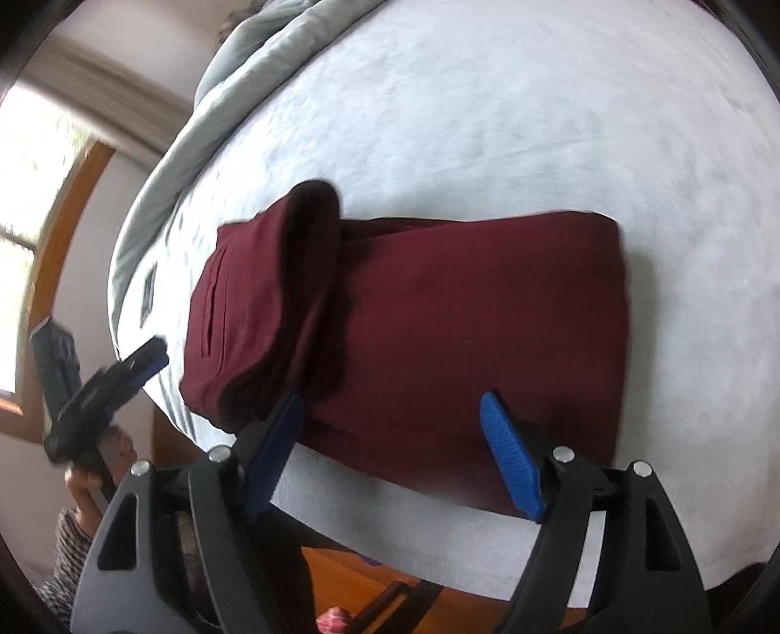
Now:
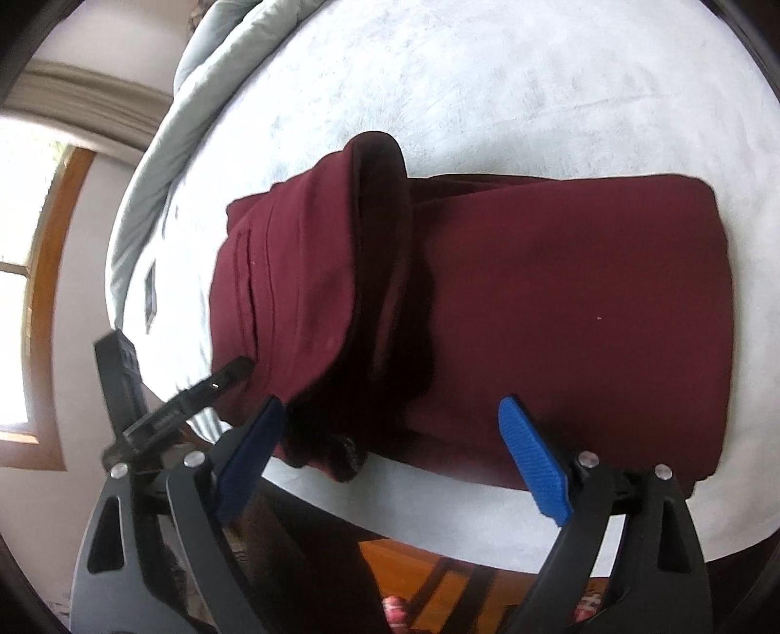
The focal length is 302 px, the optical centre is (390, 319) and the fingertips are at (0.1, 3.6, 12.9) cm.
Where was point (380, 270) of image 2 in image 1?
[311, 291]
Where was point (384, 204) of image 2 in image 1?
[322, 239]
